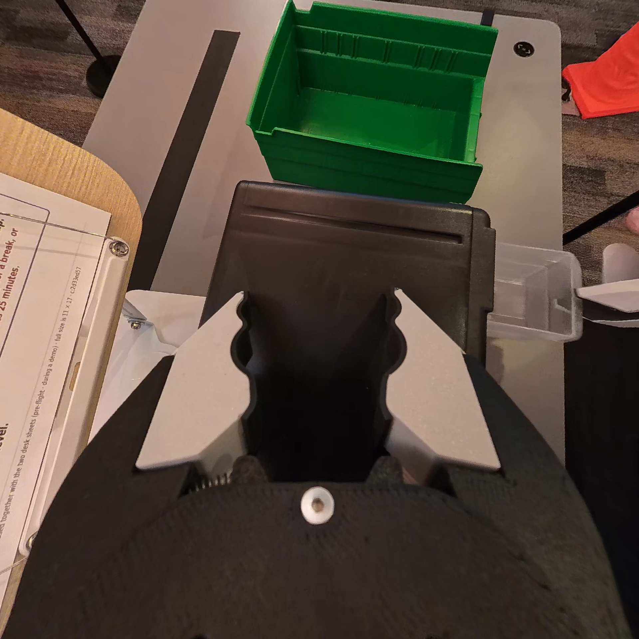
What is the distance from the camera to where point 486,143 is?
0.43m

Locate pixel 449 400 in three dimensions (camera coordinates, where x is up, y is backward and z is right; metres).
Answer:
(-0.022, -0.074, 0.036)

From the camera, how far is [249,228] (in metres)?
0.16

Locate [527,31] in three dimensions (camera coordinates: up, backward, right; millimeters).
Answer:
(513, -477, 370)

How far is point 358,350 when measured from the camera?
145mm

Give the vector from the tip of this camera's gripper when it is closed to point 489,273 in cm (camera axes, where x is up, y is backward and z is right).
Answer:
(1.1, -0.2, 9.7)

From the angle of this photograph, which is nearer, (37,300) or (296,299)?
(296,299)

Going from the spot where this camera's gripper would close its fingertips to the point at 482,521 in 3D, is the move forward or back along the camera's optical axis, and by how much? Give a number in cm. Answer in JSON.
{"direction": "back", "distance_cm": 10.4}

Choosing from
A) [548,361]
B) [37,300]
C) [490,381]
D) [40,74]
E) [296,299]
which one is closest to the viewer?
[490,381]

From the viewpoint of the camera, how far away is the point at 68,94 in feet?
4.32

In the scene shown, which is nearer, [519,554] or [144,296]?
[519,554]

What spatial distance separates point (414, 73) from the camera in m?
0.40

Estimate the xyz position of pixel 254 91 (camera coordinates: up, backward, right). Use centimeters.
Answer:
(38.7, -45.4, -11.1)

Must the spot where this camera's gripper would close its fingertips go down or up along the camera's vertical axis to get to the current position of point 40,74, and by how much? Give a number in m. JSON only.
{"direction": "up", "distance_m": 1.211}

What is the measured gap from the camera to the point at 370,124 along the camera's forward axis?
17.14 inches

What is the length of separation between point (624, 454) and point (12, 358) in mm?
605

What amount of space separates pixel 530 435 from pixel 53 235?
0.28 metres

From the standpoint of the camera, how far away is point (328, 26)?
0.38 m

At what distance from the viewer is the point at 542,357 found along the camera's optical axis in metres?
0.35

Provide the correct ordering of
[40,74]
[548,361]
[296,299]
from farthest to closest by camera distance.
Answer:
[40,74] > [548,361] > [296,299]

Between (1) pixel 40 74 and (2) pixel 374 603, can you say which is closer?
(2) pixel 374 603

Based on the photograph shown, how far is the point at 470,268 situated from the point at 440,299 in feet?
0.09

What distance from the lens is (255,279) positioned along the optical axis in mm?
155

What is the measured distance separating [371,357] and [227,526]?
108 mm

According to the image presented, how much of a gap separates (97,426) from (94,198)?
0.905 feet

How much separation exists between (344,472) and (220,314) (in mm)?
97

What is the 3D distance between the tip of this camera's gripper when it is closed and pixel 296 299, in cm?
1.4
